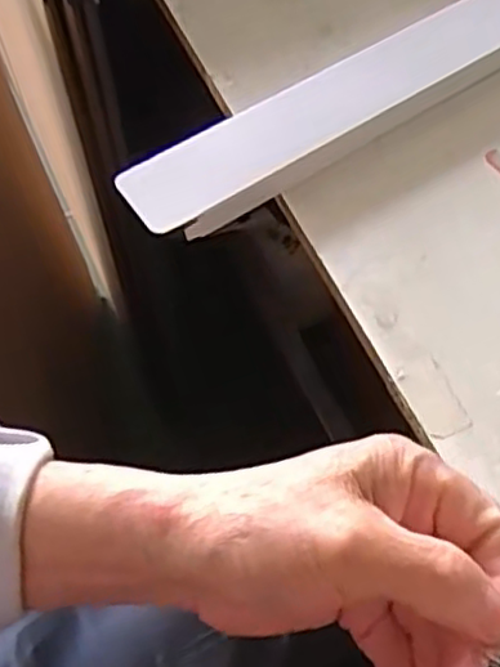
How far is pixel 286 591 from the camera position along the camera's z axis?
0.830 ft

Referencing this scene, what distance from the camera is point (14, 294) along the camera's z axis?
1.316 m

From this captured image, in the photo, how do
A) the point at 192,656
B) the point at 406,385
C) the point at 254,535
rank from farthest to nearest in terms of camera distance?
the point at 192,656, the point at 406,385, the point at 254,535

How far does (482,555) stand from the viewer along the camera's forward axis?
0.879 ft

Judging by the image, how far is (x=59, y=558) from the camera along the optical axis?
292mm

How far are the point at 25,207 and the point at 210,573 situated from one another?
3.467ft

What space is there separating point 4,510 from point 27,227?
39.92 inches

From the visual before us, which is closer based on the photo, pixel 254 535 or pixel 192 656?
pixel 254 535

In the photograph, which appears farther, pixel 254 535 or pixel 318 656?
pixel 318 656

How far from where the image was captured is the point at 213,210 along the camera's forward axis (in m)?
0.452

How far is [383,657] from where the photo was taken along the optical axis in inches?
11.47

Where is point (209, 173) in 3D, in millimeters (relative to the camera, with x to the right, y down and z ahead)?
(-21, -92, 480)

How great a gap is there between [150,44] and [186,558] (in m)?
0.843

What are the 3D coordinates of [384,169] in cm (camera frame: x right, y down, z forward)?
(8.2, -9.7, 47.6)

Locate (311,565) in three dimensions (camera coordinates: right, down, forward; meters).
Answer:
(0.020, 0.074, 0.244)

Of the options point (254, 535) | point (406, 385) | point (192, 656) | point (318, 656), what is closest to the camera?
point (254, 535)

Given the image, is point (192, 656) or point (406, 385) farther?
point (192, 656)

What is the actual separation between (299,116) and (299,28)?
85 millimetres

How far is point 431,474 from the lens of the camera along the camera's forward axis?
27.6 cm

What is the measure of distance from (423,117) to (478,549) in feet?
1.015

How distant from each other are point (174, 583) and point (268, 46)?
1.223 ft

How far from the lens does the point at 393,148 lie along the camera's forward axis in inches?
19.07

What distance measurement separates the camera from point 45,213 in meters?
1.243
